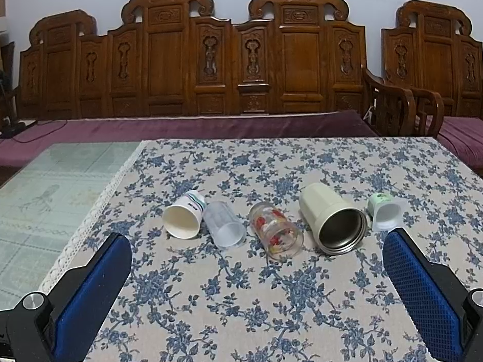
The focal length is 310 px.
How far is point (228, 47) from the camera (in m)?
1.56
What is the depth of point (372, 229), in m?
0.56
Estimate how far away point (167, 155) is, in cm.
85.9
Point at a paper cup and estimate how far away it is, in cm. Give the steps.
Pixel: (183, 216)
Edges: (177, 237), (188, 190)
Apparent size = sqrt((188 - 177)^2 + (237 - 190)^2) = 48 px
Actual size: about 9.0 cm
Distance = focal length * actual size / apparent size = 310 * 9.0 / 48 = 58.1 cm
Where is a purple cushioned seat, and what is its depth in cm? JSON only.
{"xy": [481, 146], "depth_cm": 109.7}
